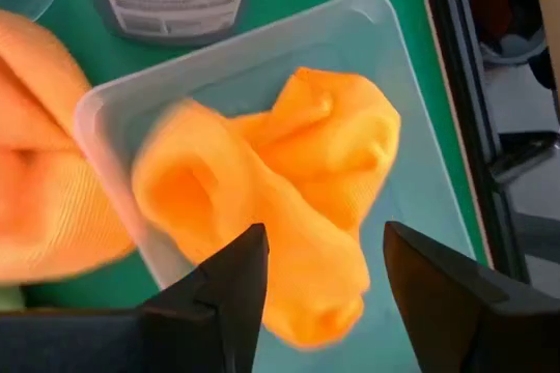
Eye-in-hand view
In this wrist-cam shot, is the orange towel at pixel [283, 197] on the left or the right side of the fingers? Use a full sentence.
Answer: To grasp the orange towel at pixel [283, 197], the jaws have to slide left.
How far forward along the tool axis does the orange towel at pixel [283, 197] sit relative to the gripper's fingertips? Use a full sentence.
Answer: Moving straight along its axis, the tool tip reaches the level of the orange towel at pixel [283, 197] after 5.6 centimeters.
